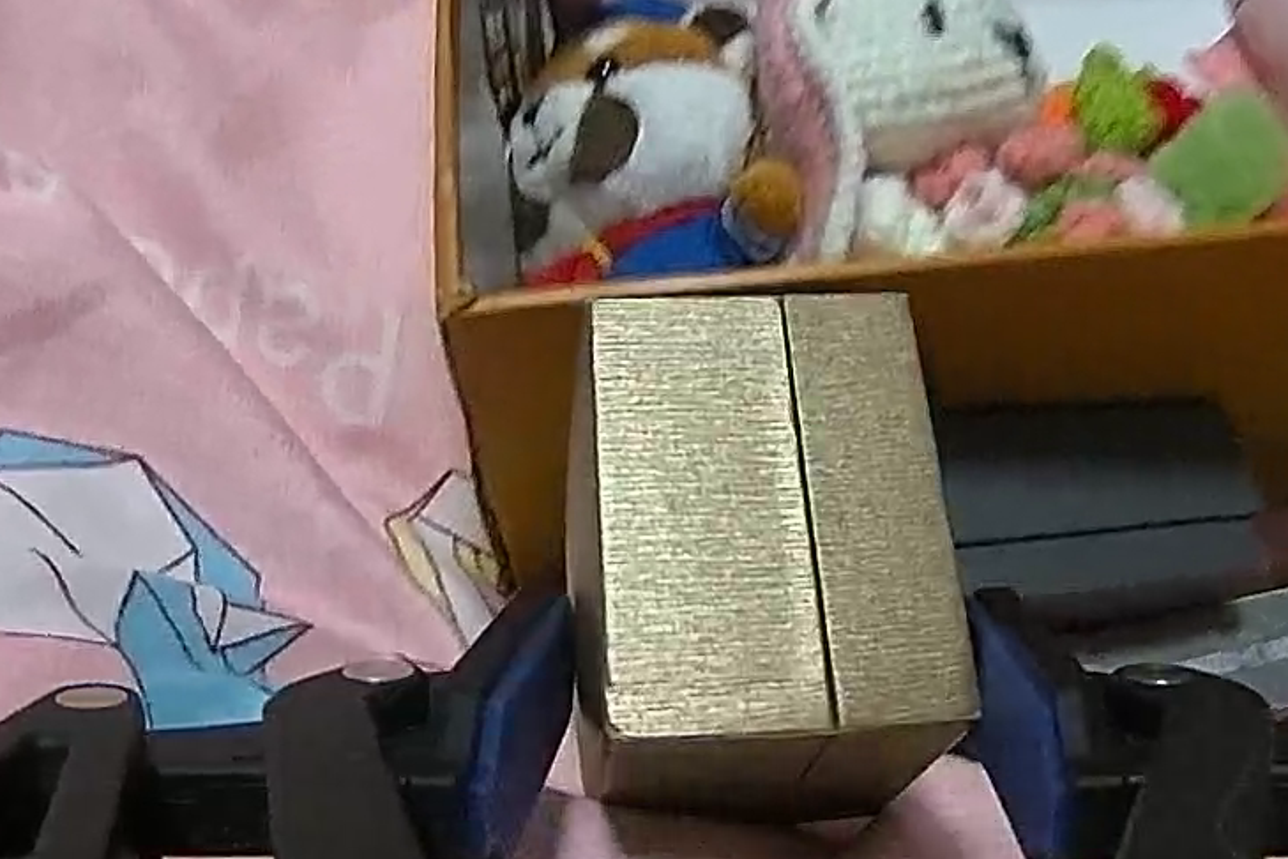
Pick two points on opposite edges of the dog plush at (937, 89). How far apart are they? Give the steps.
Physical size ≈ 5.9 cm
Edges: (758, 99), (1042, 84)
Apparent size = √((1042 − 758)² + (99 − 84)²) = 284 px
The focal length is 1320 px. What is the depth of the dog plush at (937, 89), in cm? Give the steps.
Depth = focal length × physical size ÷ apparent size = 1320 × 5.9 ÷ 284 = 27.4 cm
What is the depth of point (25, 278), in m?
0.229
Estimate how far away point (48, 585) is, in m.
0.180
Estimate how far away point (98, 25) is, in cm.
27.8
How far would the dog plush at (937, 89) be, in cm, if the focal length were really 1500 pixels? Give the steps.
Depth = focal length × physical size ÷ apparent size = 1500 × 5.9 ÷ 284 = 31.2 cm
